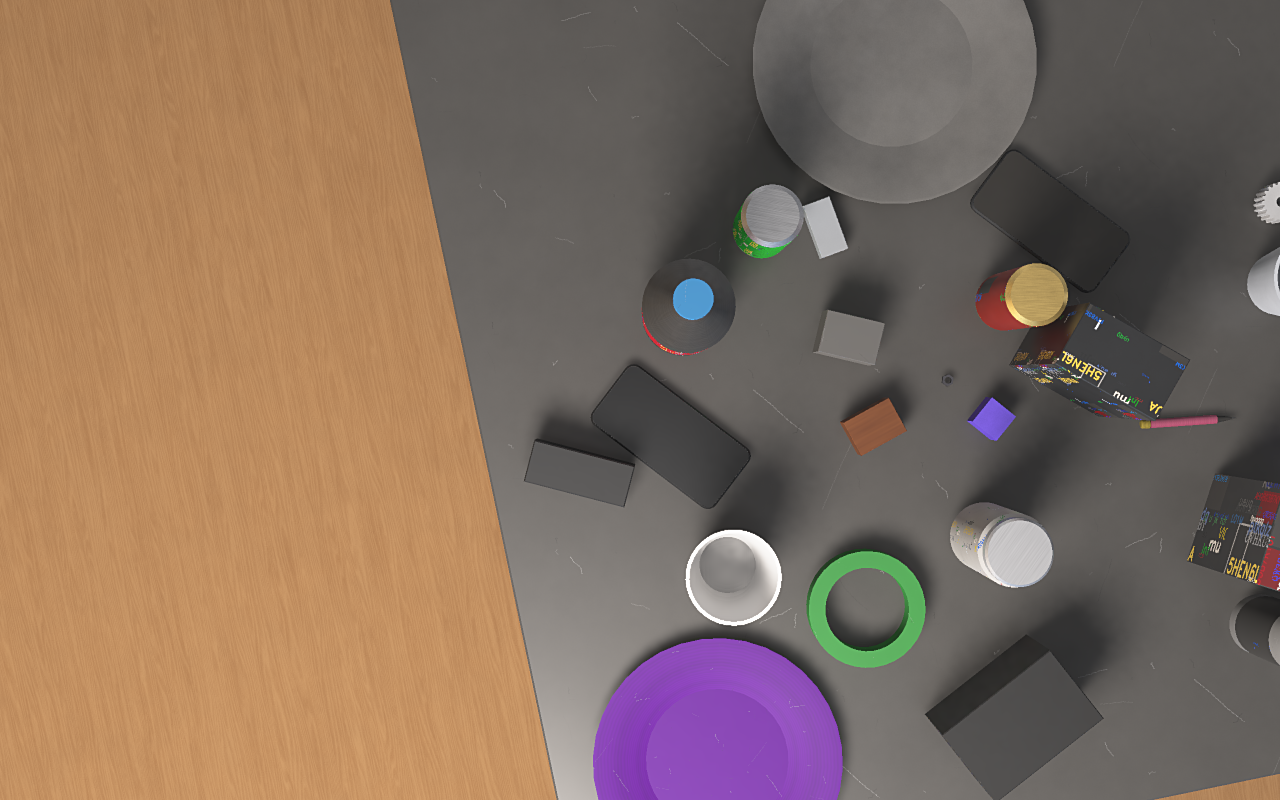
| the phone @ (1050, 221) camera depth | 1.54 m |
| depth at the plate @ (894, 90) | 1.54 m |
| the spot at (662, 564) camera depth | 1.55 m |
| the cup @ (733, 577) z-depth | 1.55 m |
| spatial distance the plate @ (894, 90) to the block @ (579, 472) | 0.45 m |
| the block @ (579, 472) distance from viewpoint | 1.51 m |
